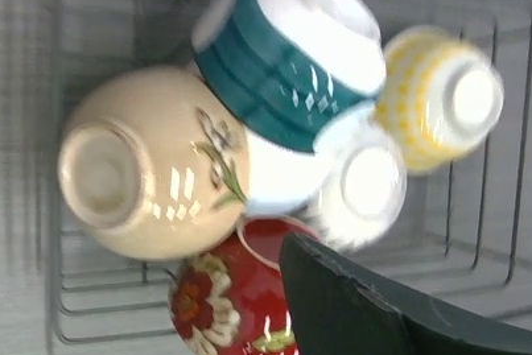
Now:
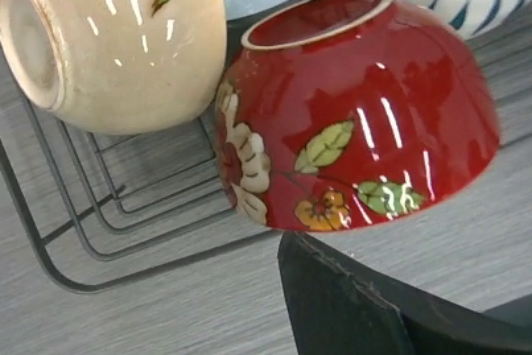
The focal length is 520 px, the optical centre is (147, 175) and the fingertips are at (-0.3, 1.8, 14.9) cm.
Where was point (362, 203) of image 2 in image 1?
out of view
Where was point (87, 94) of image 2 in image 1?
[136, 238]
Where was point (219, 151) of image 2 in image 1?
[193, 301]
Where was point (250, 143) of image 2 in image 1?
[228, 314]
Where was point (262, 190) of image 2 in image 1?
[221, 345]
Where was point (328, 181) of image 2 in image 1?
out of view
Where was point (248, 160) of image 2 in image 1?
[221, 323]
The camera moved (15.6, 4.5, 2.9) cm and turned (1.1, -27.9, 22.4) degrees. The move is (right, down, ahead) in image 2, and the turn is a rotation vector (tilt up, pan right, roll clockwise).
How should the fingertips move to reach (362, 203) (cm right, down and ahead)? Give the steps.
Same point in image 1: out of view, so can't triangulate
Estimated depth ≈ 17.8 cm
Right of the camera = (x − centre x) × depth / focal length = (362 − 147) × 17.8 / 520 = 7.4 cm
Down from the camera = (y − centre y) × depth / focal length = (203 − 175) × 17.8 / 520 = 1.0 cm
Offset = (right, down, depth) − fingertips = (7.4, 1.0, 17.8) − (-0.3, 1.8, 14.9) = (7.7, -0.8, 2.9) cm
Would the fingertips close on that exact spot? no
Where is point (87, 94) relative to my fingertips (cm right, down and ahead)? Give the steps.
Same point in image 1: (136, 238)
Lens distortion: small
Without the rotation = (136, 238) rotated by (-1.1, 27.9, -22.4) degrees = (434, 202)
Parallax in x = 434 − 87 = 347 px
Pixels from centre = 434 − 147 = 287 px
Depth = (focal length × move right − pixels from centre × move ahead) / parallax = (520 × 15.6 − 287 × 2.9) / 347 = (8112 − 832.3) / 347 = 7279.7 / 347 = 21.0 cm
Right of the camera = (x − centre x) × depth / focal length = (87 − 147) × 21.0 / 520 = -2.4 cm
Down from the camera = (y − centre y) × depth / focal length = (94 − 175) × 21.0 / 520 = -3.3 cm
Offset = (right, down, depth) − fingertips = (-2.4, -3.3, 21.0) − (-0.3, 1.8, 14.9) = (-2.1, -5.1, 6.1) cm
Would the fingertips close on that exact spot? no
